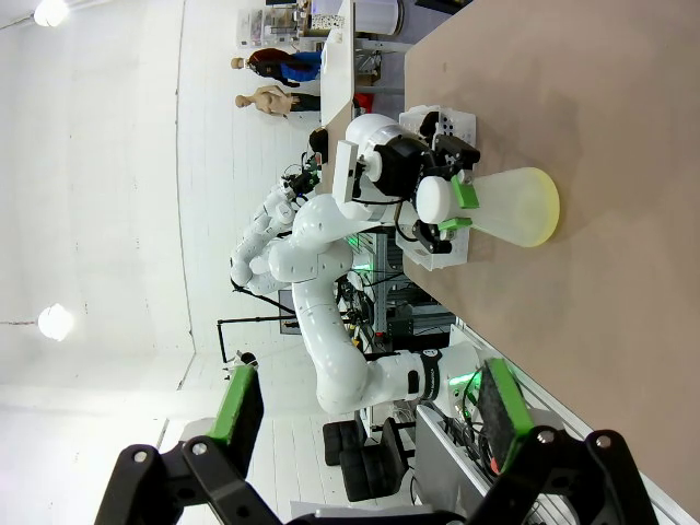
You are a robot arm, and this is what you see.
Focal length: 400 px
what is distance of the surface at (182, 148) to the camera
Use cm.
Close to 450 centimetres.

The surface at (393, 177) vs the surface at (92, 487): is the first one nearer the camera? Write 1 for yes and 0 for no.
1

the surface at (666, 282) or the surface at (434, 330) nearer to camera
The surface at (666, 282), I think.

